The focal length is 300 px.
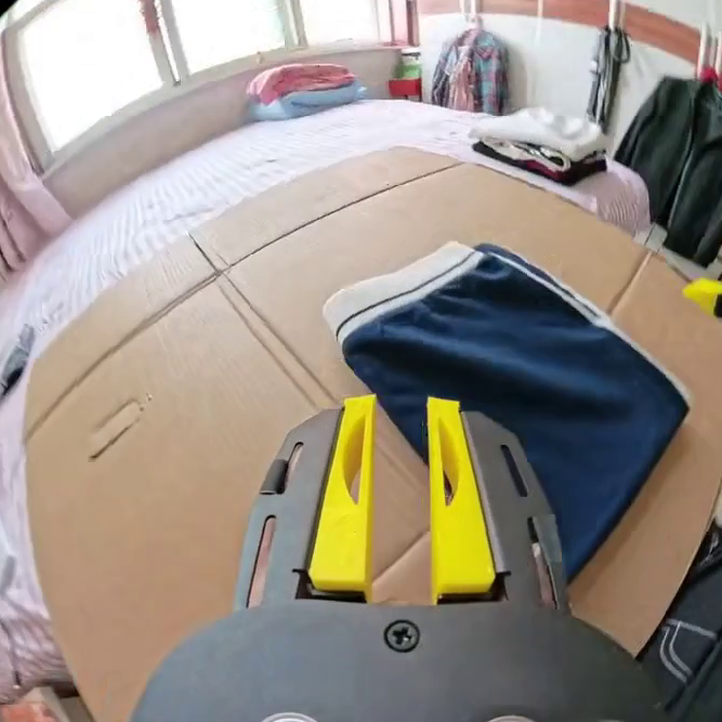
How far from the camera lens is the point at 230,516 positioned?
420mm

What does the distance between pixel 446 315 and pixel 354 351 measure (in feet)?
0.61

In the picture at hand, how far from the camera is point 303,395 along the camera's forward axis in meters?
0.54

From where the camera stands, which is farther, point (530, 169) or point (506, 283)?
point (530, 169)

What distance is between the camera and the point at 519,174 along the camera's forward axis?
107.6cm

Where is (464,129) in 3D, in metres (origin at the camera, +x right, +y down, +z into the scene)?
(0.616, -1.534, 1.605)

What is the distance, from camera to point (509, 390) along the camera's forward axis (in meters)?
0.45

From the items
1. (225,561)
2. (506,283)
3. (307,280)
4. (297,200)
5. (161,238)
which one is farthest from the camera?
(161,238)

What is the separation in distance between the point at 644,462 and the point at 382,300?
571mm

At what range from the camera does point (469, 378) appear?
0.47 metres

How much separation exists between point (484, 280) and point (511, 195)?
575 millimetres

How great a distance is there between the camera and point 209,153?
86.01 inches

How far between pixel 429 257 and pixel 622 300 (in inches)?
19.47

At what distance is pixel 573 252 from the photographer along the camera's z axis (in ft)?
2.23

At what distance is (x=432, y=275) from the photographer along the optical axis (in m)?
0.64

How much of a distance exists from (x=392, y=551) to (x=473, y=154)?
166.9 cm

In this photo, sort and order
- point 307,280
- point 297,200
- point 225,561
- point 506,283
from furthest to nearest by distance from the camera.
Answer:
point 297,200 > point 307,280 > point 506,283 > point 225,561

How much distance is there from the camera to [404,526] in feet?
1.19

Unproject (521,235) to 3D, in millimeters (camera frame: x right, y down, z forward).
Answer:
(431, -362, 738)

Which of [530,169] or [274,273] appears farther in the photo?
[530,169]

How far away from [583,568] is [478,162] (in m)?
1.51

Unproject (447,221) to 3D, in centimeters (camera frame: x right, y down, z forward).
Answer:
(24.2, -41.5, 82.6)

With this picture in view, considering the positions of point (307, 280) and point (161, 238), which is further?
point (161, 238)
